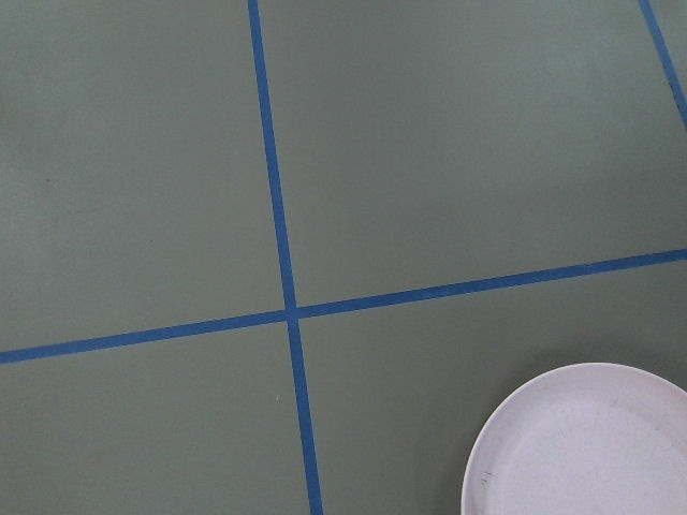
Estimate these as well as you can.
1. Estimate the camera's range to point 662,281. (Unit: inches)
17.3
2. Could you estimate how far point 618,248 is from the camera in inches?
17.6
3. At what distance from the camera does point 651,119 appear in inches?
18.7
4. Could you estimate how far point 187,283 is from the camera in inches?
17.3
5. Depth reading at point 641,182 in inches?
18.1
